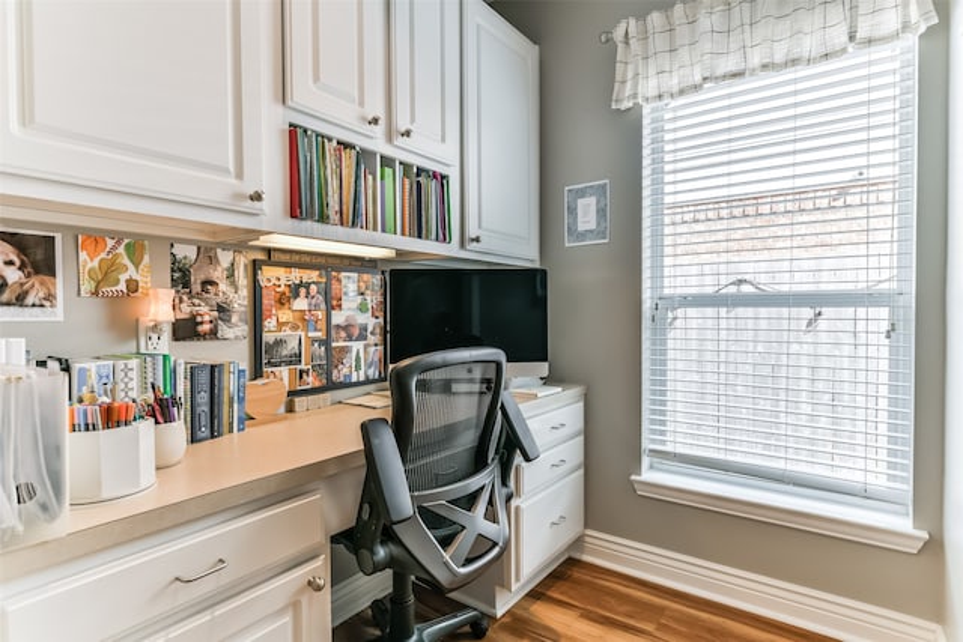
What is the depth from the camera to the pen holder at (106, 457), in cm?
95.4
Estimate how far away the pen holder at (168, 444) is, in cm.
117.3
